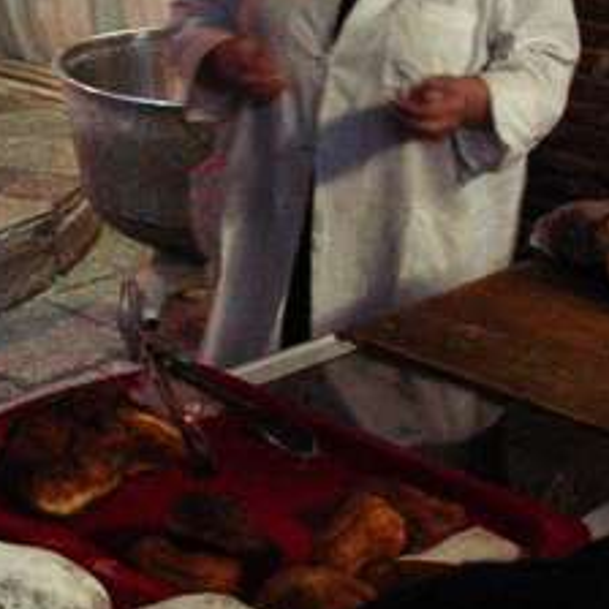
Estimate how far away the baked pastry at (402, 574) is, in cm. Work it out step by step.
Edge pixels: (371, 593), (456, 566)
True size ≈ 8.6 cm
Apparent size = √((456 - 371)² + (593 - 566)²) = 89 px
Focal length ≈ 1660 px
Depth = focal length × true size / apparent size = 1660 × 8.6 / 89 = 160.4 cm
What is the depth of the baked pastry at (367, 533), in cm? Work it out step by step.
Edge pixels: (315, 542), (409, 541)
True size ≈ 9.5 cm
Apparent size = √((409 - 315)² + (542 - 541)²) = 94 px
Depth = focal length × true size / apparent size = 1660 × 9.5 / 94 = 167.8 cm
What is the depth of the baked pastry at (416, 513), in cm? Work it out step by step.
Edge pixels: (374, 479), (418, 552)
True size ≈ 8.9 cm
Apparent size = √((418 - 374)² + (552 - 479)²) = 85 px
Depth = focal length × true size / apparent size = 1660 × 8.9 / 85 = 173.8 cm
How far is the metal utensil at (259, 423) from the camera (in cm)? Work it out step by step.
Edge pixels: (140, 348), (317, 455)
True size ≈ 24.5 cm
Apparent size = √((317 - 140)² + (455 - 348)²) = 207 px
Depth = focal length × true size / apparent size = 1660 × 24.5 / 207 = 196.5 cm
